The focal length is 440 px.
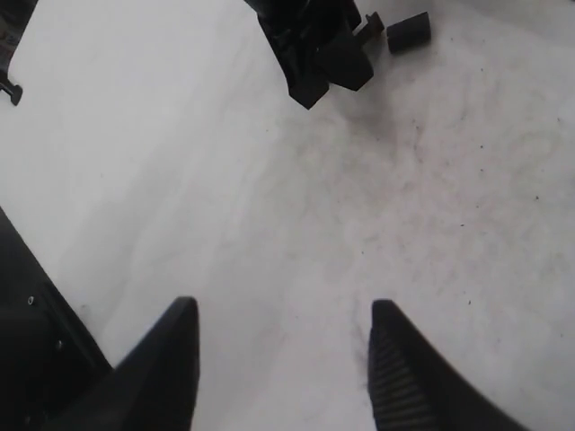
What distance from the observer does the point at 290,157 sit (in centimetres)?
36.1

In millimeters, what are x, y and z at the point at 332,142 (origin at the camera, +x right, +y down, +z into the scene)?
(32, -42, 345)

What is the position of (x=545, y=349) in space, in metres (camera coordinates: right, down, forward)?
(0.148, 0.090, 0.260)

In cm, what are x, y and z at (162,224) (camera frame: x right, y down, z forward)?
(-12.2, 2.7, 41.8)

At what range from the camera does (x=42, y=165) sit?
0.517m

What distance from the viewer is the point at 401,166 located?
0.318 meters

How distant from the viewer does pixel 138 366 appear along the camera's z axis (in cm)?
8.6

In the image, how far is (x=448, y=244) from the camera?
295 mm

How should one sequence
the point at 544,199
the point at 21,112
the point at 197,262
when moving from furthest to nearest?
the point at 21,112, the point at 197,262, the point at 544,199

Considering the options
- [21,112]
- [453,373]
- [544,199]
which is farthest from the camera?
[21,112]

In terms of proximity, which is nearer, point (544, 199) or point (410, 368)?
point (410, 368)

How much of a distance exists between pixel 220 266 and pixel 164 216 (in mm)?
82

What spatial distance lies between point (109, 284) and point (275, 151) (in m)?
0.217

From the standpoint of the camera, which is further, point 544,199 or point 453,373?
point 544,199

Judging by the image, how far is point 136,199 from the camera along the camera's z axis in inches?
17.29

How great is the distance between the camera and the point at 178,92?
43.5cm

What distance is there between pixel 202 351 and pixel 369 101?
9.59 inches

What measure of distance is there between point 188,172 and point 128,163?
0.267 feet

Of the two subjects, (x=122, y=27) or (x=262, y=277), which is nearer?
(x=262, y=277)

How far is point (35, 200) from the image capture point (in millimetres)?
512

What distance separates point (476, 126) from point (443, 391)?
9.85 inches

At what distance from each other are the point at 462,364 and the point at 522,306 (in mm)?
51

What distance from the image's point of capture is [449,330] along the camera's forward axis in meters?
0.286
